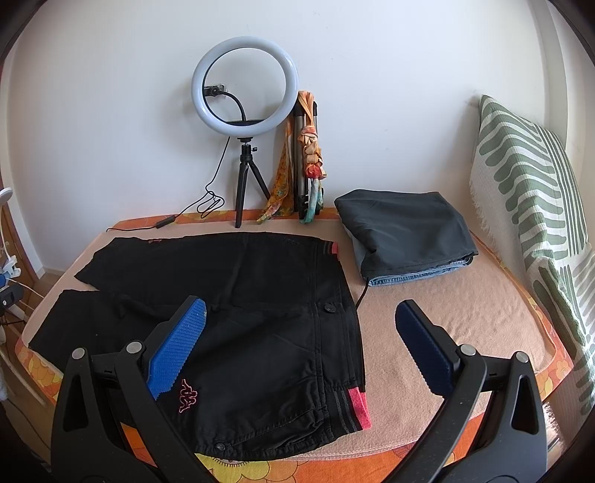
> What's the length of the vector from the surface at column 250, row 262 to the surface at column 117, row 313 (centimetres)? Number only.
26.8
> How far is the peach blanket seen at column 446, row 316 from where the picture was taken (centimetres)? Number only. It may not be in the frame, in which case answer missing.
30.5
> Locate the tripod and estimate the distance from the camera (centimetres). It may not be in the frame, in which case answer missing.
column 245, row 156, 53.7 centimeters
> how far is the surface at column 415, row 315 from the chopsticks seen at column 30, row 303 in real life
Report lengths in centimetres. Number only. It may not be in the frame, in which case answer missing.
missing
